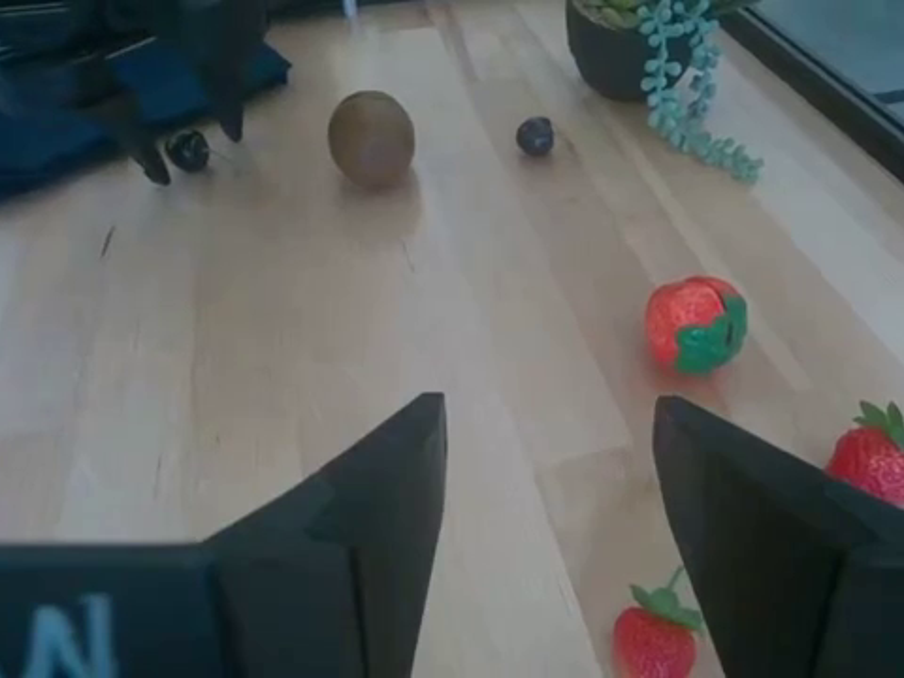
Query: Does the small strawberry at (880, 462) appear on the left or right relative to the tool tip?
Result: The answer is right.
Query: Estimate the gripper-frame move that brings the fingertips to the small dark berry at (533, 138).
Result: Shift 0.7 inches right, 1.5 inches up and 12.3 inches forward.
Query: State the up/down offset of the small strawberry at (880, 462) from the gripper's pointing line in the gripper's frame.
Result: You need 2.6 inches down.
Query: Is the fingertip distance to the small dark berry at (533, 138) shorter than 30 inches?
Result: yes
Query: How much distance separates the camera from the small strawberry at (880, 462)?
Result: Its depth is about 9.0 inches.
